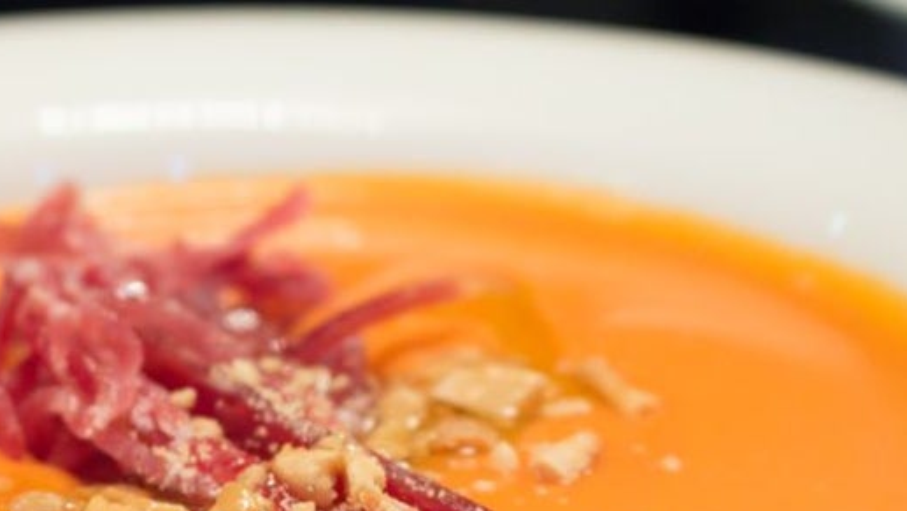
Compute the real length of the chopped nut piece @ (x=490, y=390). Tell me briefly.
Answer: I'd say 0.4 in.
The chopped nut piece @ (x=490, y=390) is how far from the camera? Tell me briefly.
Answer: I'd estimate 11.9 in.
Please tell me the depth of the shredded ham garnish @ (x=99, y=360) as seen from the camera. Tell me briefly.
Answer: That's 11.6 in.
